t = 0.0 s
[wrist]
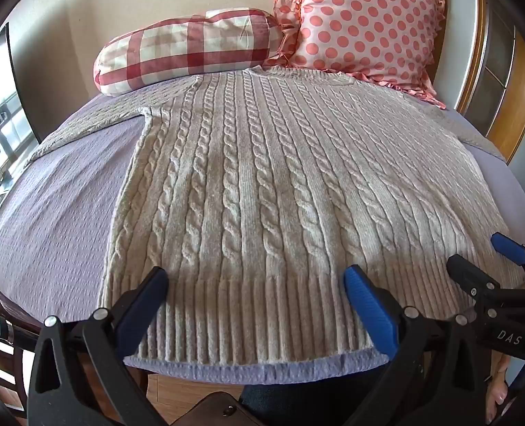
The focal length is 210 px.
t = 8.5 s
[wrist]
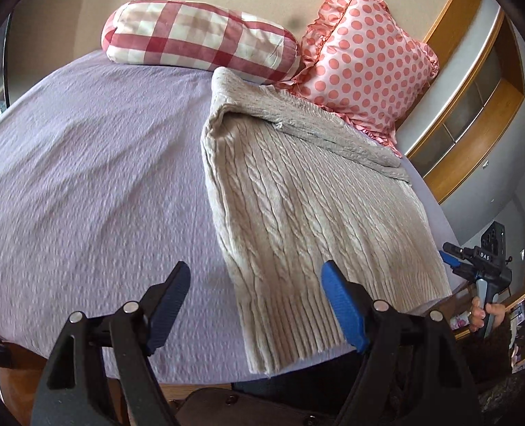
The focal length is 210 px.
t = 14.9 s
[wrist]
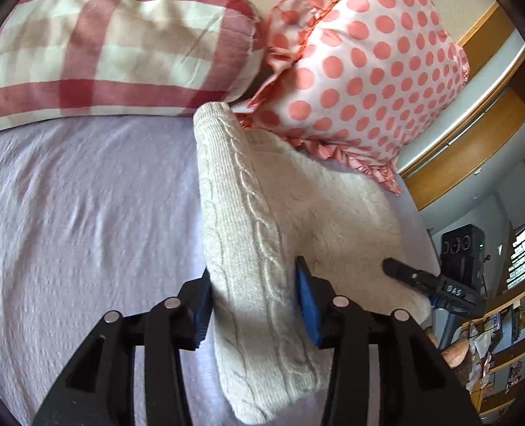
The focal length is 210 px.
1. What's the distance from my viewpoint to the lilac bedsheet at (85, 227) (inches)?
4.1 inches
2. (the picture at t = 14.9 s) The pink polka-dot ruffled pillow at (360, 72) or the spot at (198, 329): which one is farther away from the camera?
the pink polka-dot ruffled pillow at (360, 72)
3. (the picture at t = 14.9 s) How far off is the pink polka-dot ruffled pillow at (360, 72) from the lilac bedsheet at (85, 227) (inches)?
12.7 inches
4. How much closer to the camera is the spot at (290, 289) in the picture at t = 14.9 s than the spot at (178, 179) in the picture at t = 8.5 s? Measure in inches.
2.7 inches
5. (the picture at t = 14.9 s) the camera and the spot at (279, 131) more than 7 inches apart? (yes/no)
yes
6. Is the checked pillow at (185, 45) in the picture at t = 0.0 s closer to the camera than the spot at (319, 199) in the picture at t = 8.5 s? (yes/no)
no
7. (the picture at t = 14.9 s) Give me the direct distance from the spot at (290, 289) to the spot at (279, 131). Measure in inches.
8.8 inches
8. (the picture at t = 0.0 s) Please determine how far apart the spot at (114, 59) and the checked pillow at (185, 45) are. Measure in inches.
6.6 inches
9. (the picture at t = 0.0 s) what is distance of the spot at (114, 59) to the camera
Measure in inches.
10.6 inches
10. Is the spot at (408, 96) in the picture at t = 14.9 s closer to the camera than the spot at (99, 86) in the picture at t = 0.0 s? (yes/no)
yes
